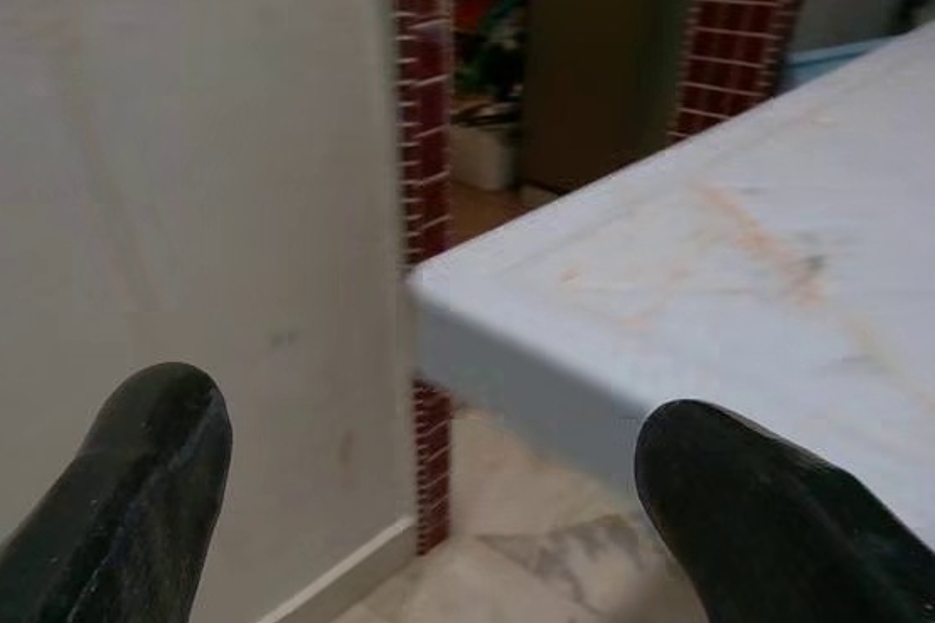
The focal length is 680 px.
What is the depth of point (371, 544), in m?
0.952
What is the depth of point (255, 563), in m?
0.817
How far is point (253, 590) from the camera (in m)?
0.834
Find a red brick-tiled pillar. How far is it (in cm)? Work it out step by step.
Pixel: (738, 34)
Opposite edges: (684, 56), (777, 71)
Apparent size = √((777 − 684)² + (71 − 56)²) = 94 px
Real size ≈ 16.5 cm
Distance = focal length × real size / apparent size = 680 × 16.5 / 94 = 119.4 cm
